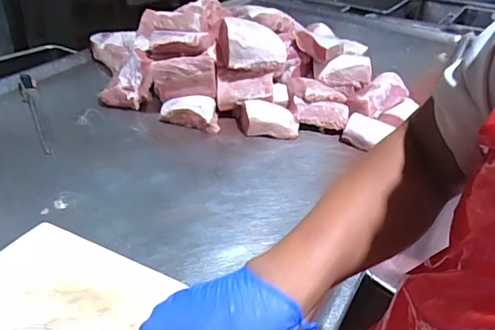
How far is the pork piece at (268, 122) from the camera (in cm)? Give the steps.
Opposite edges: (237, 117), (297, 122)
Real size: about 16.2 cm
Size in the image = sqrt((297 - 237)^2 + (122 - 117)^2) = 60 px
Focal length: about 430 px
Distance = focal length * real size / size in the image = 430 * 16.2 / 60 = 116.1 cm
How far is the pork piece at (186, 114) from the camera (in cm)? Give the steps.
Opposite edges: (160, 111), (219, 125)
Real size: about 15.9 cm
Size in the image = sqrt((219 - 160)^2 + (125 - 111)^2) = 61 px
Distance = focal length * real size / size in the image = 430 * 15.9 / 61 = 112.1 cm
